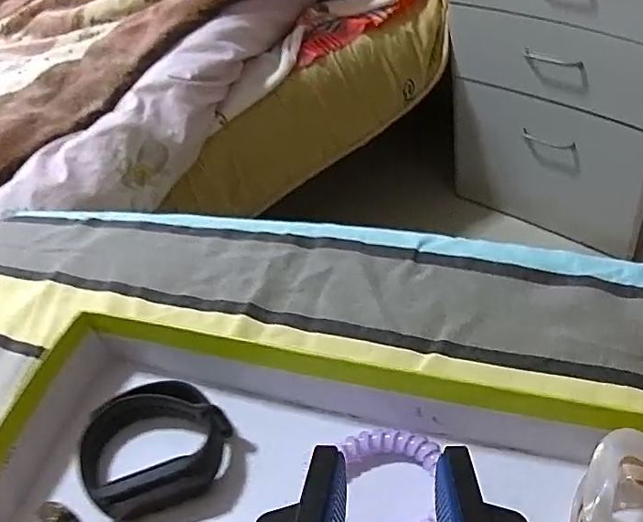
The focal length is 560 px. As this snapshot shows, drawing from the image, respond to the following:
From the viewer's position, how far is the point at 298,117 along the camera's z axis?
2.606 feet

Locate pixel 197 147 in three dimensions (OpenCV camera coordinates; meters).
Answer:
(-0.154, -0.140, 0.673)

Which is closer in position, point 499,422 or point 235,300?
point 499,422

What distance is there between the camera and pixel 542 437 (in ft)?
0.594

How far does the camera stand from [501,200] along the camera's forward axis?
1.045m

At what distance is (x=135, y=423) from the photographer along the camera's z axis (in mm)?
228

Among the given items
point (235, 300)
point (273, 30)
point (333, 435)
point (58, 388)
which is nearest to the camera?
point (333, 435)

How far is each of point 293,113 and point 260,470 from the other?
65.3 centimetres

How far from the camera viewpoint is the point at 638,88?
71.6 cm

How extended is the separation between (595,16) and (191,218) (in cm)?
67.9

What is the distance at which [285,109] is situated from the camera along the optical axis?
778mm

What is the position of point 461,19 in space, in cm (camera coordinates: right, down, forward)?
(22.2, -40.9, 86.2)

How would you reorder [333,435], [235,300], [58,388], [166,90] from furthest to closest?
[166,90]
[235,300]
[58,388]
[333,435]

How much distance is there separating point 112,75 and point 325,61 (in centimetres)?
31.2

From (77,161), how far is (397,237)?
41.8 centimetres

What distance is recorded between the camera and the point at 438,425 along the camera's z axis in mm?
198

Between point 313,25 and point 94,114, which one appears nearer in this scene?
point 94,114

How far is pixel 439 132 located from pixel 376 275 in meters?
1.043

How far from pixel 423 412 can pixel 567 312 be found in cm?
8.9

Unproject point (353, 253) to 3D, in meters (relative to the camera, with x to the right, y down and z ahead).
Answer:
(0.016, -0.004, 0.285)

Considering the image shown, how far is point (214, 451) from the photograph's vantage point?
19.7 centimetres

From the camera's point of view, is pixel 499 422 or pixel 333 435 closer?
pixel 499 422

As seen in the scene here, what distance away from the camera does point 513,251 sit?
0.268m
